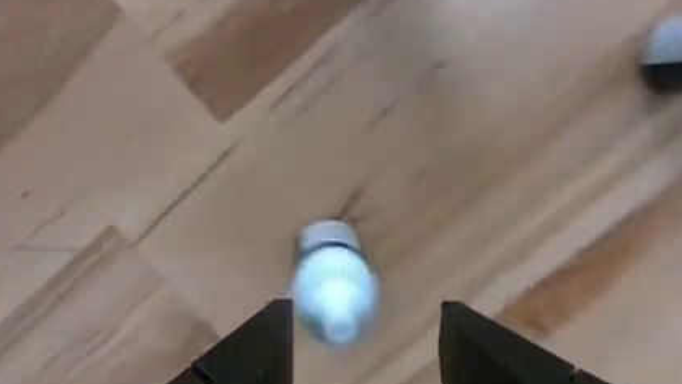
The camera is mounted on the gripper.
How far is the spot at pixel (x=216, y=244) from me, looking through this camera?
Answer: ~135 mm
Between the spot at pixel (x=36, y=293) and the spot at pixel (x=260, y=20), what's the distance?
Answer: ~90 mm
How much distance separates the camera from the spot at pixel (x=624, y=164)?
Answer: ~139 mm
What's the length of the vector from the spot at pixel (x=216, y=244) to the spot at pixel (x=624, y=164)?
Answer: ~108 mm
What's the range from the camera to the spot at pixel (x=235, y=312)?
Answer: ~139 mm
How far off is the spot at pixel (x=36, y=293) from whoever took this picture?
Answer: ~134 mm
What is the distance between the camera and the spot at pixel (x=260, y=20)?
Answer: ~126 mm
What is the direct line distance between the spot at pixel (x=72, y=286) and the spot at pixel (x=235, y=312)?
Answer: ~43 mm
